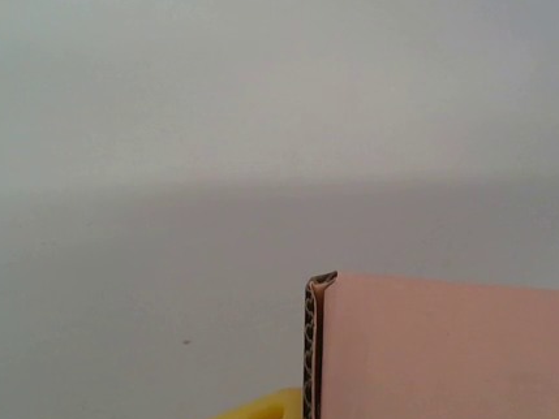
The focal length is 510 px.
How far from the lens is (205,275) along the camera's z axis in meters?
0.202

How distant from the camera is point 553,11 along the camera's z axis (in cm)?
40.7

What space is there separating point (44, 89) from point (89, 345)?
11.5cm

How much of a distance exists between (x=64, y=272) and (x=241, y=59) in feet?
0.467

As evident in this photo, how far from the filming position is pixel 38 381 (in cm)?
16.7

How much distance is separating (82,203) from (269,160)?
8.3cm

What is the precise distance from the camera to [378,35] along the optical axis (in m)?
0.316

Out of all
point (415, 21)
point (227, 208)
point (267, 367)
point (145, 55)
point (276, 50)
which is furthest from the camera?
point (415, 21)

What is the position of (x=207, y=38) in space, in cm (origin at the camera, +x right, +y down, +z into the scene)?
(-3.7, -8.9, 27.1)

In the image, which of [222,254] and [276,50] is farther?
[276,50]

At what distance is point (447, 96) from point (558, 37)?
156mm

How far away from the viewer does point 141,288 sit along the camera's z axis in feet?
0.632

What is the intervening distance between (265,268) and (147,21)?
0.469 ft

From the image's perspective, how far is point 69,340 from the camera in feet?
0.578

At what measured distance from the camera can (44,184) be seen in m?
0.203

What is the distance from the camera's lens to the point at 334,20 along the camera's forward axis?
311mm

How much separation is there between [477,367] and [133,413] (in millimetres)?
134

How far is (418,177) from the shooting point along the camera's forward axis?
26.4 cm

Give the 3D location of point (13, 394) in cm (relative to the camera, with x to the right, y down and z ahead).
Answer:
(-8.3, 5.8, 16.3)

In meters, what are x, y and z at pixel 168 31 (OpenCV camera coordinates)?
(-0.055, -0.089, 0.265)

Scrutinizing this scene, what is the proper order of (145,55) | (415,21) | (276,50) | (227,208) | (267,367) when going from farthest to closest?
(415,21), (276,50), (145,55), (227,208), (267,367)

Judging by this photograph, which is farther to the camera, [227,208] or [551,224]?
[551,224]

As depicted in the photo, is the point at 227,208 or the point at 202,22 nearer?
the point at 227,208
